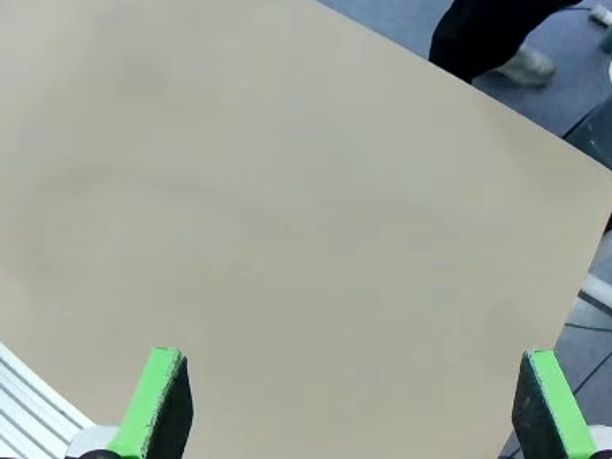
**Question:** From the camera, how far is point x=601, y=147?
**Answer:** 47.6 inches

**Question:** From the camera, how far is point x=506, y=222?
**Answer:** 26.4 inches

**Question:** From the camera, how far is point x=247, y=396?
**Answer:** 23.8 inches

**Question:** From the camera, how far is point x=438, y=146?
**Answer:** 27.5 inches

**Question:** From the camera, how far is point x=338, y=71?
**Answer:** 28.7 inches

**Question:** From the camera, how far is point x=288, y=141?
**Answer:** 27.4 inches

